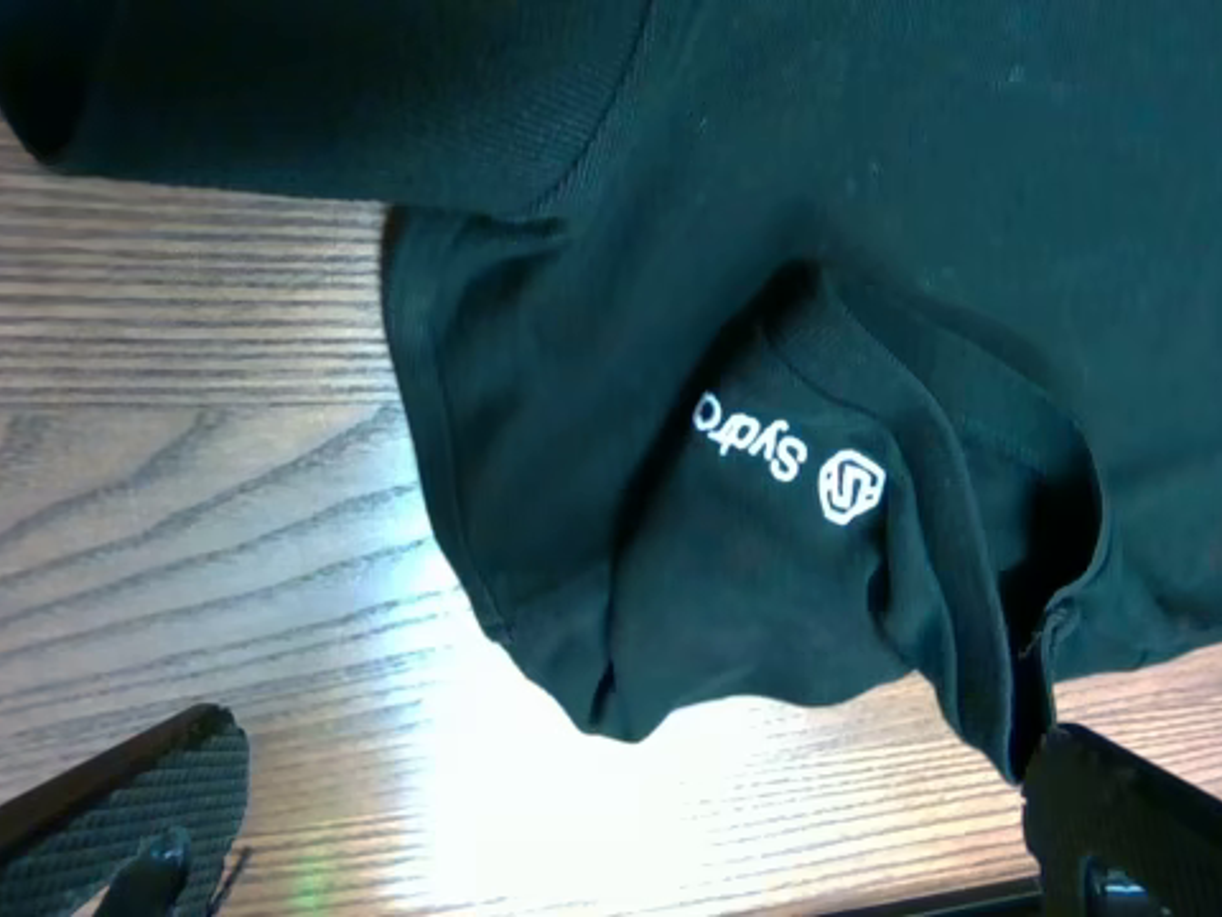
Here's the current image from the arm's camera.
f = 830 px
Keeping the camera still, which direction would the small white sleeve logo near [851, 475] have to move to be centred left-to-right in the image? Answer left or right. left
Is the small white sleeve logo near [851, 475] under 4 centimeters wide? yep
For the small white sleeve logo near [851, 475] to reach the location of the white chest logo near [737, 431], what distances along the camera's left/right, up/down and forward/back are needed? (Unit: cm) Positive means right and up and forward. (-2.5, +0.9, -0.7)
